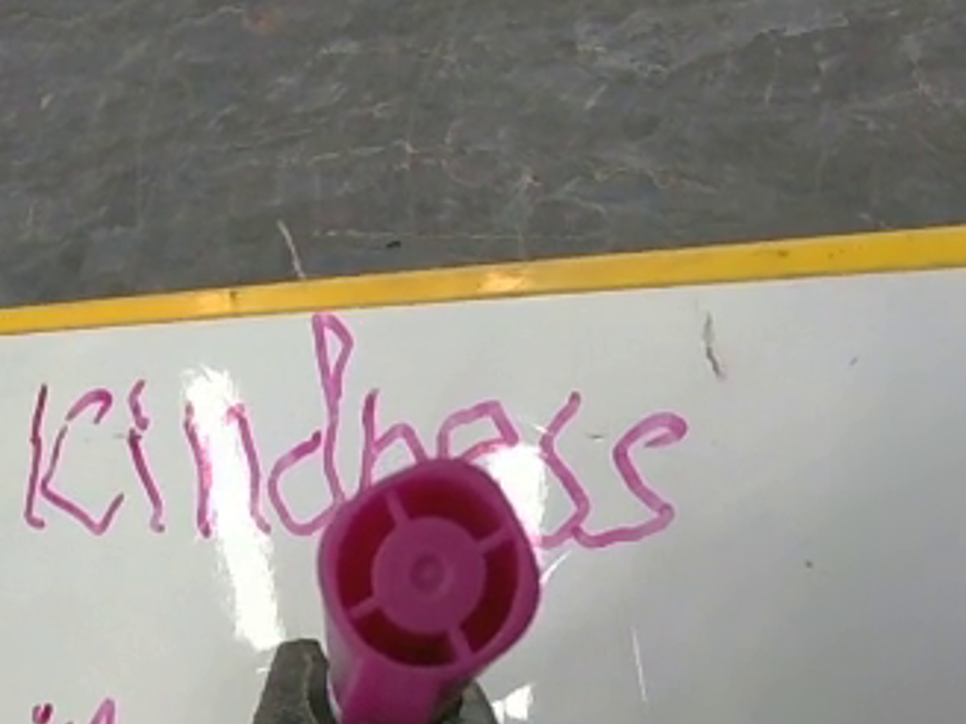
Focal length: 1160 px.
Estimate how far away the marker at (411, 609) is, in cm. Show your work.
Actual size ≈ 1.4 cm
Opposite edges: (325, 620), (541, 594)
Size in pixels = √((541 - 325)² + (620 - 594)²) = 218 px
Distance = focal length · actual size / size in pixels = 1160 · 1.4 / 218 = 7.4 cm
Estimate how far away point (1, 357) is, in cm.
25.9
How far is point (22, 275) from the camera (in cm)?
51.5
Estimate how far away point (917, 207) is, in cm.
33.8
